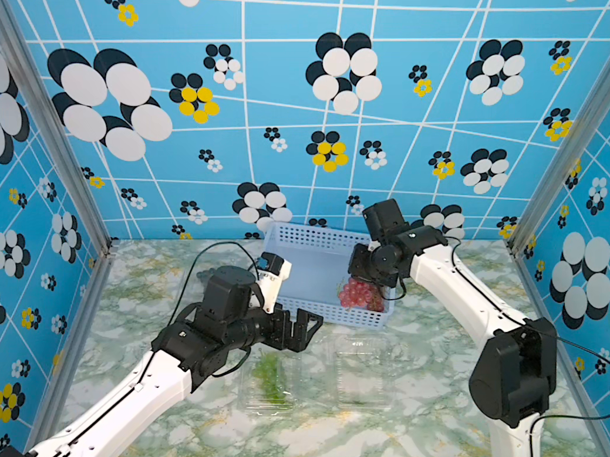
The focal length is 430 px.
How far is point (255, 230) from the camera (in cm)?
124.3
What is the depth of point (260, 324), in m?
0.663
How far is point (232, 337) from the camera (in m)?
0.623
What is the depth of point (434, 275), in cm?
63.9
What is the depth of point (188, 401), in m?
0.932
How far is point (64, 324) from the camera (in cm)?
107.2
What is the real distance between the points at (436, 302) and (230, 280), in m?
0.692
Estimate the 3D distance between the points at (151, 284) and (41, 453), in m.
0.747
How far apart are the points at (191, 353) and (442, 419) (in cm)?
61.0
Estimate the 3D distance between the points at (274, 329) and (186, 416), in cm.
36.3
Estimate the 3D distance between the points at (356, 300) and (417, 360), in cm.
21.8
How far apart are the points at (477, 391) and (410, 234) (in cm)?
25.5
